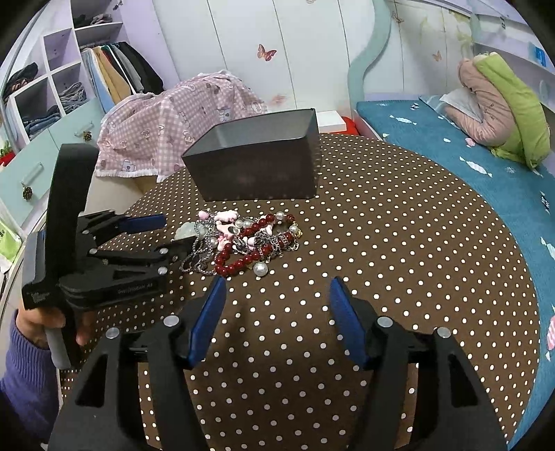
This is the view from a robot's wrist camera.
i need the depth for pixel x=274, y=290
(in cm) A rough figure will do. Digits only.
16
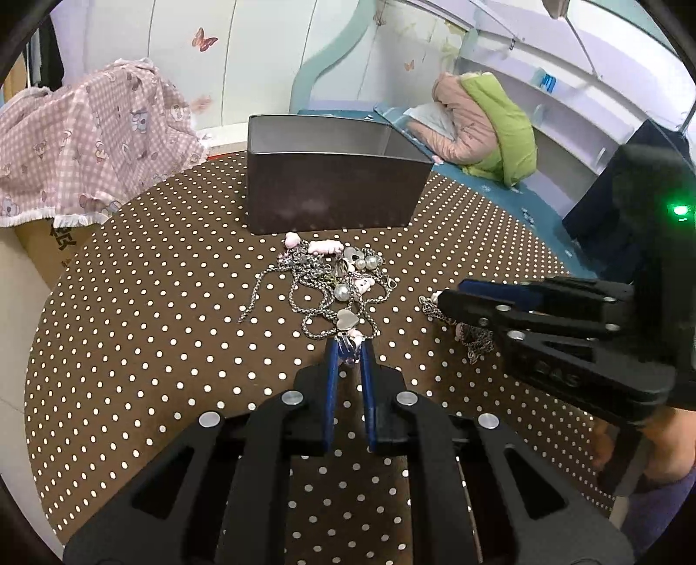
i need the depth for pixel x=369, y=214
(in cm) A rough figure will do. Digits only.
21
